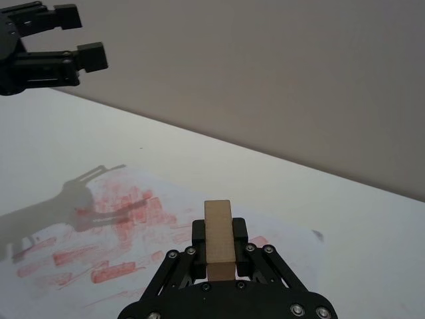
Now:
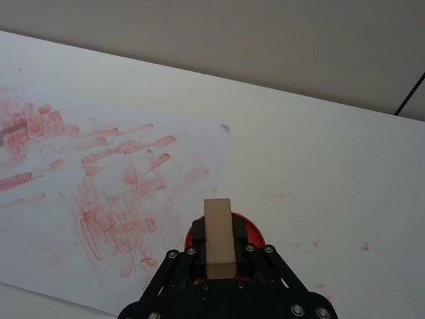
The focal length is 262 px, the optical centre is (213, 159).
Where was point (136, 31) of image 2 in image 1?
[229, 125]
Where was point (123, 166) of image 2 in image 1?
hidden
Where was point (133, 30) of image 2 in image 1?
[227, 123]
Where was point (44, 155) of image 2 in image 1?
[146, 244]
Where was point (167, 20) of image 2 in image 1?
[260, 119]
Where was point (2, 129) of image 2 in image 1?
[113, 212]
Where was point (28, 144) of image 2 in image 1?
[133, 230]
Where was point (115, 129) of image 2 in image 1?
hidden
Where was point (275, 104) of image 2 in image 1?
[367, 209]
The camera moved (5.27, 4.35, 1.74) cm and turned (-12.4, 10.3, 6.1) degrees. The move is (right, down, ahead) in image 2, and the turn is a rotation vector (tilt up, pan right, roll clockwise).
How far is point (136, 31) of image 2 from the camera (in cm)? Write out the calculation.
Match in image 1: (229, 125)
Lens distortion: small
With the camera's turn undone = (229, 125) rotated by (12.4, -10.3, -6.1) degrees = (174, 65)
Shift in x = 174 - 136 = 38 px
Pixels from centre = 174 - 213 = -39 px
Depth = (focal length * move right - pixels from centre * move ahead) / shift = (262 * 5.27 - (-39) * 1.74) / 38 = (1380.74 - (-67.86)) / 38 = 1448.6 / 38 = 38.1 cm
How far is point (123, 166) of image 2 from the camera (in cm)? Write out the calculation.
Match in image 1: hidden, so can't triangulate
Estimated depth ≈ 25.3 cm
